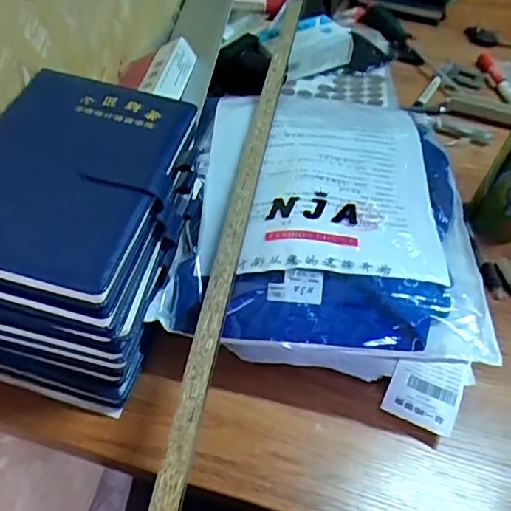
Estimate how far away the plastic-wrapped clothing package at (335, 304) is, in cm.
57.0
